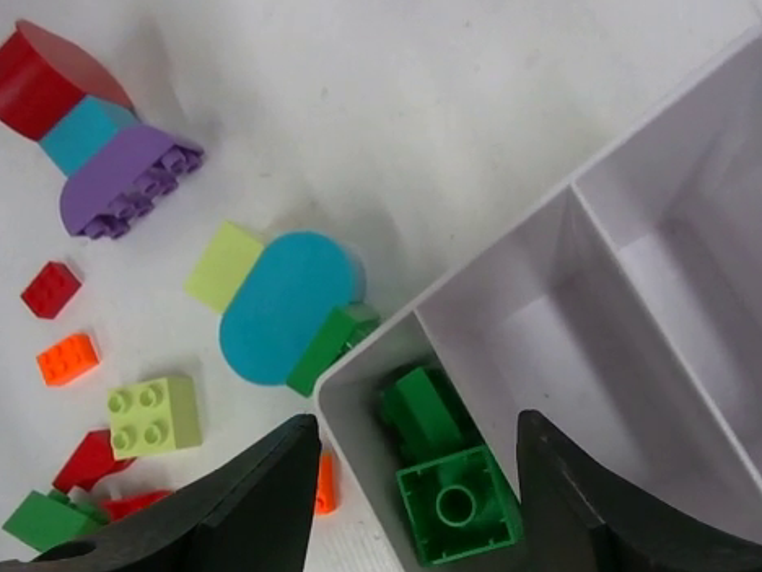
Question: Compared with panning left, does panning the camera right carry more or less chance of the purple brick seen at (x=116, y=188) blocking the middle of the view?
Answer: less

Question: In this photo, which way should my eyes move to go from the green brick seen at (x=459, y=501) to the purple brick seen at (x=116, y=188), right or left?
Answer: left

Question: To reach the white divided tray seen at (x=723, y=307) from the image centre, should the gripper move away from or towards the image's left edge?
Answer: away from

